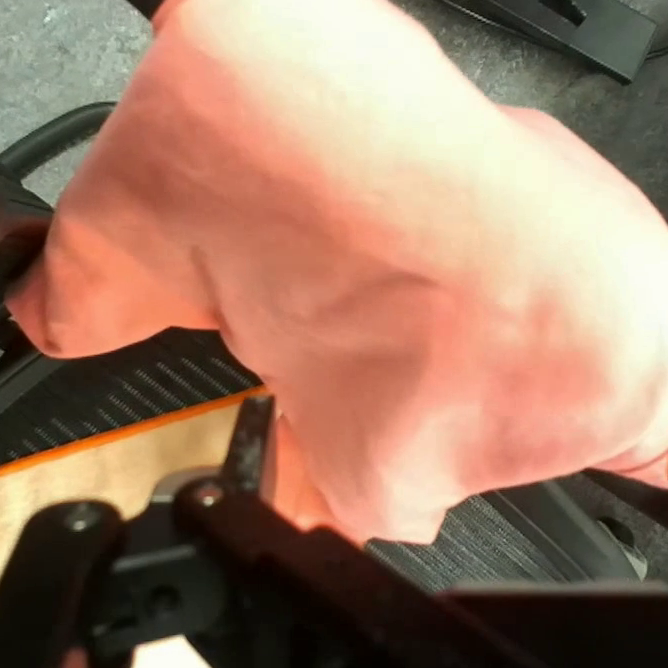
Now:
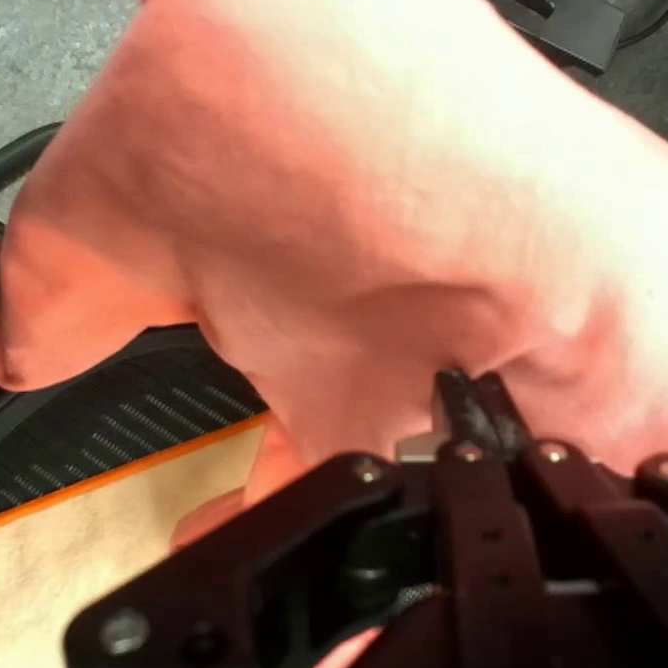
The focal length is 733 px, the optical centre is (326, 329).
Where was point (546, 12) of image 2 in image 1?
[577, 20]
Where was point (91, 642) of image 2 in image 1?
on the gripper
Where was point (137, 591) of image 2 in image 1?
on the gripper
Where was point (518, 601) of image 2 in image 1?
on the gripper
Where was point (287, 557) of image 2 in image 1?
on the gripper
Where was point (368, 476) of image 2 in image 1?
on the gripper
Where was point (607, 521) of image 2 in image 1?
on the gripper
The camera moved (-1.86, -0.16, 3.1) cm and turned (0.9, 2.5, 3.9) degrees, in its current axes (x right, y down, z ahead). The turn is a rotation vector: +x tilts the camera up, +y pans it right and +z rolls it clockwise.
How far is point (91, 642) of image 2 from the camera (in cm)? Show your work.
In image 1: it moves with the camera, so can't triangulate
Estimated depth ~ 8.5 cm
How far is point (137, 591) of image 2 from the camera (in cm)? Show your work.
In image 1: it moves with the camera, so can't triangulate
Estimated depth ~ 9.3 cm
